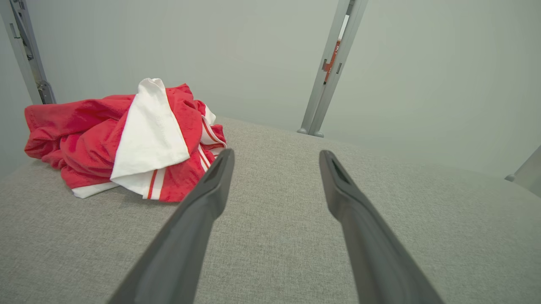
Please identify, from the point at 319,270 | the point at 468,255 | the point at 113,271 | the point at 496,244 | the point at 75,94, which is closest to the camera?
the point at 113,271

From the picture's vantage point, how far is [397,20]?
1.975ft

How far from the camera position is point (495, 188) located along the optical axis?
0.443 metres

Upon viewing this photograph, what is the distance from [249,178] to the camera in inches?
11.76

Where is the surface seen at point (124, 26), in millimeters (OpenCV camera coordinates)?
(-456, -372, 626)

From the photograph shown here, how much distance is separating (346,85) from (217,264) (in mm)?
682

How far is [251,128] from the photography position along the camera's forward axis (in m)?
0.445

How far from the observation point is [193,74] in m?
0.702

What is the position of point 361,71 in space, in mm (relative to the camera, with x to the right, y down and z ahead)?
(306, -246, 682)

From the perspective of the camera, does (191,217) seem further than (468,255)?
No

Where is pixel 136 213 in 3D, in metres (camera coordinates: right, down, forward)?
(-0.147, 0.076, 0.223)

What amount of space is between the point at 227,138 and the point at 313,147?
174 millimetres

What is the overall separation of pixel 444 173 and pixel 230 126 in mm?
489

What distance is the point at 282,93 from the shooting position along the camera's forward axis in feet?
2.392

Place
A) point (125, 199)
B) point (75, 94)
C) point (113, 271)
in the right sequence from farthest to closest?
point (75, 94) > point (125, 199) > point (113, 271)

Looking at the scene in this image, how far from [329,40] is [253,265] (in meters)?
0.658

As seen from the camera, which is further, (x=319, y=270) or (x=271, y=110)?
(x=271, y=110)

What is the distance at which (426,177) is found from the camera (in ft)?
1.355

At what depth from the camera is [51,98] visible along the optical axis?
731mm

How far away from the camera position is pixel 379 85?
702 millimetres

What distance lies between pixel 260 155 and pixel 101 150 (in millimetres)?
216

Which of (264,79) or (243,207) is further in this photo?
(264,79)

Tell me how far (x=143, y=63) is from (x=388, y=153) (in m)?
0.789
